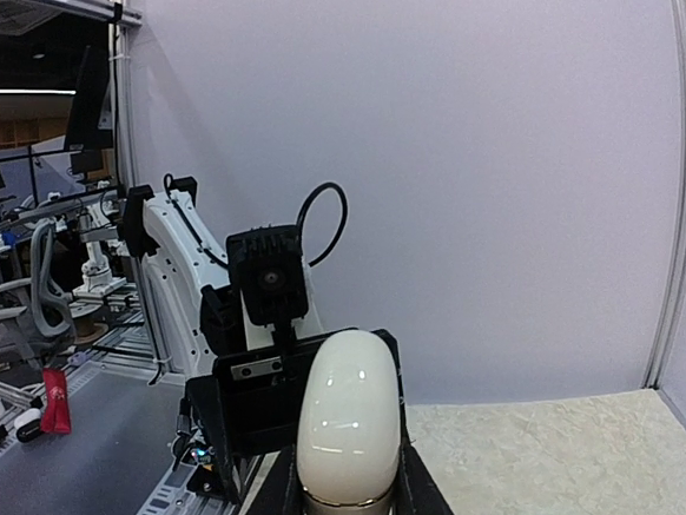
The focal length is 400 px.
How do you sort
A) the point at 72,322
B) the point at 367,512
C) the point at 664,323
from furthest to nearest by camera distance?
the point at 72,322
the point at 664,323
the point at 367,512

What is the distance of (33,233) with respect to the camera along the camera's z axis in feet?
5.017

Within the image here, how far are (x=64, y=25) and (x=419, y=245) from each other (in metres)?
4.804

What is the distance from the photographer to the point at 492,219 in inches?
23.86

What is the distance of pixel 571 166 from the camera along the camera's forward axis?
559 mm

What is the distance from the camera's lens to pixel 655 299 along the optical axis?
59.4cm

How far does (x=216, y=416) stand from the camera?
198 millimetres

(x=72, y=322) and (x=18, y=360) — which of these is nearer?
(x=18, y=360)

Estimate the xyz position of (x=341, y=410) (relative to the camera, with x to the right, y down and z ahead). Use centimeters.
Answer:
(0.0, 3.1, 7.7)

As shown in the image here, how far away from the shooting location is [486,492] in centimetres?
45.5

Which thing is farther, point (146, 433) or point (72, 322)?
point (72, 322)

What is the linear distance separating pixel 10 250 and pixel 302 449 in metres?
3.399

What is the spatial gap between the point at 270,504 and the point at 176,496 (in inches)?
21.14

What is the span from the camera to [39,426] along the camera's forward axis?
549mm

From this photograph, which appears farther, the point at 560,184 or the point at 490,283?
the point at 490,283

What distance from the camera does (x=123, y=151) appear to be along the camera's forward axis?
2.185 feet

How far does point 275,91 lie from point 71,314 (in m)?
1.976

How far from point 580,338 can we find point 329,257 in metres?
0.480

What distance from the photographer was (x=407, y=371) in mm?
706

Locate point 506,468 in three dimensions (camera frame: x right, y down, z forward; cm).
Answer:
(23.4, 30.2, 49.1)

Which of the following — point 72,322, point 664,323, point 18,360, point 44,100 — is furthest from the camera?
point 44,100

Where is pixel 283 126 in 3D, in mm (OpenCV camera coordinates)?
(-95, -209, 617)

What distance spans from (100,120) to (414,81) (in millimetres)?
619
